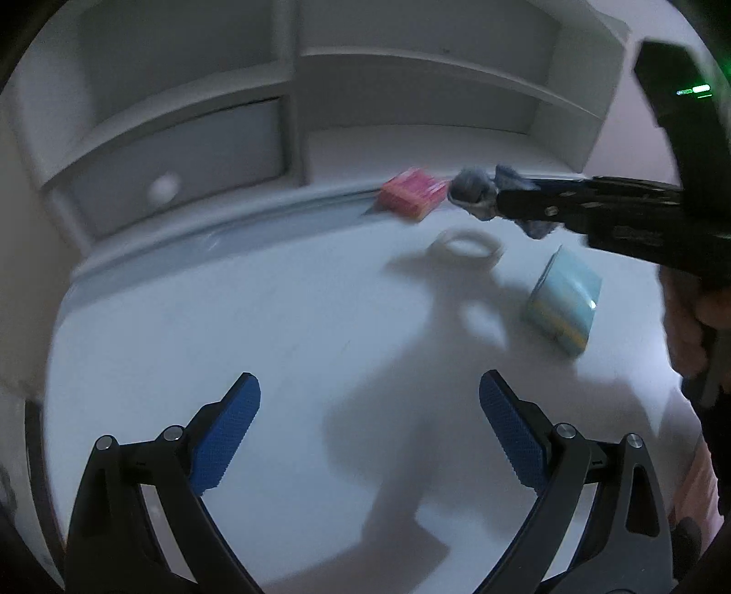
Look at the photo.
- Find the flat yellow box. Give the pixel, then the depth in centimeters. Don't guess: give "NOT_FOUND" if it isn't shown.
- NOT_FOUND
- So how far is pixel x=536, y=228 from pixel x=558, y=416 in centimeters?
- 12.2 cm
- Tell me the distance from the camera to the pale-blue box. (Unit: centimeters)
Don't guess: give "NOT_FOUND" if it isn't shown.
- 17.4 cm
